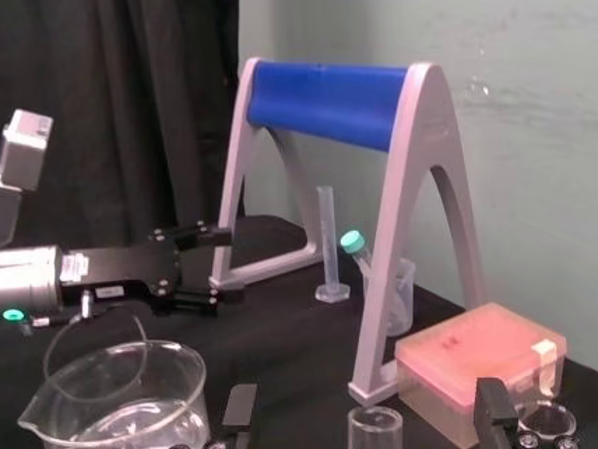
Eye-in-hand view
<question>Checking: how far is point [351, 197] from point [526, 230]? In cm, please. Round it.</question>
<answer>44 cm</answer>
<question>delta depth point [351, 197] vs point [200, 333]? In cm, please. Round it.</question>
<answer>59 cm</answer>
<question>In this image, which is closer: point [526, 230] or point [24, 81]?</question>
<answer>Point [526, 230]</answer>
<question>What's the depth to point [78, 11]? In cm, please. Round it.</question>
<answer>111 cm</answer>
<question>depth from camera for point [67, 147]
In cm, please. Round it.</question>
<answer>122 cm</answer>
<question>How far from the camera would you say point [41, 260] is? In cm, please. Round it.</question>
<answer>46 cm</answer>
